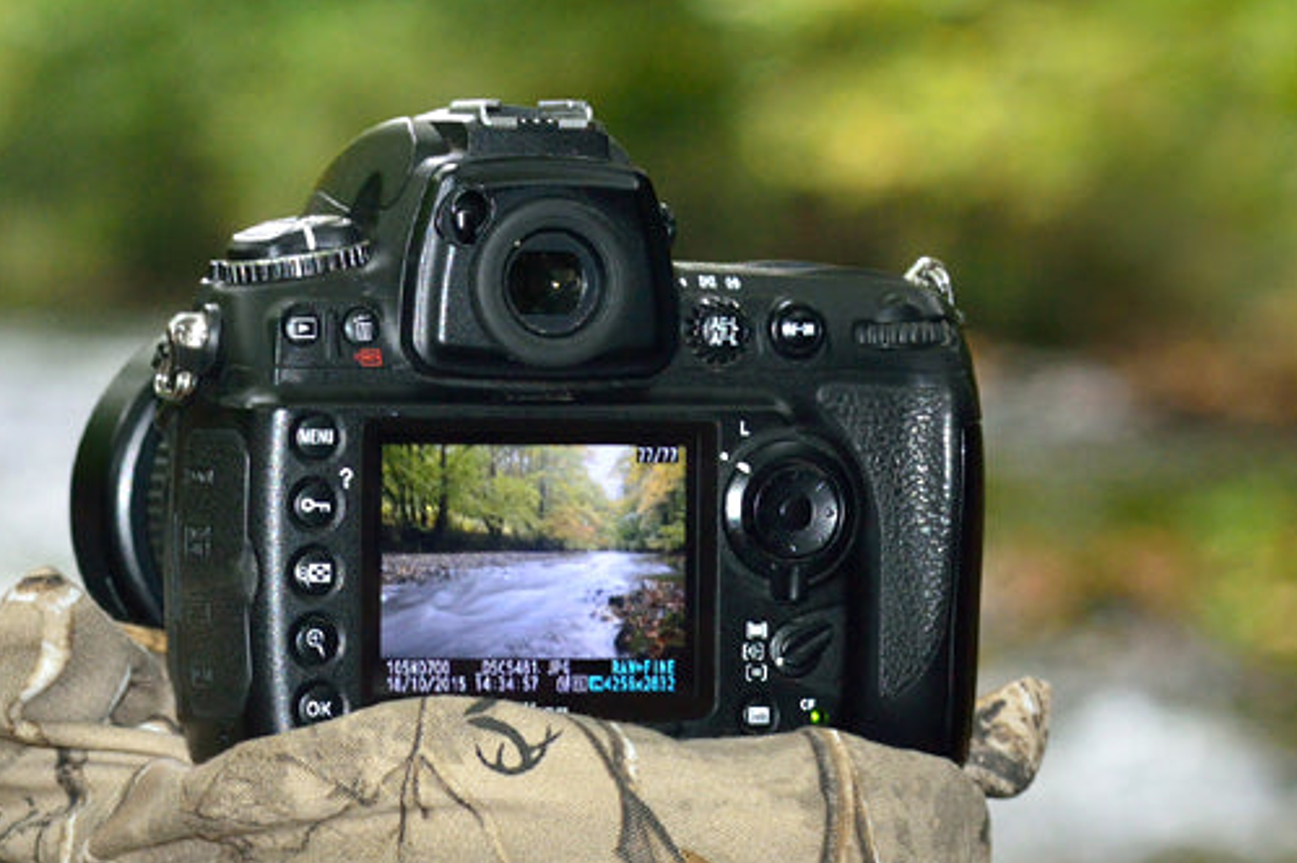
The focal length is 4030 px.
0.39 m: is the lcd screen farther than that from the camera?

yes

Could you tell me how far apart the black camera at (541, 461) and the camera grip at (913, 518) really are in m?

0.077 m

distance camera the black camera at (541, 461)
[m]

0.727 m

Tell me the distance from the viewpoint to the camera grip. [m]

0.753 m

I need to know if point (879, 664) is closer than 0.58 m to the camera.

no

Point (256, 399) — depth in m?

0.727 m

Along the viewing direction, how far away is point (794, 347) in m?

0.748 m

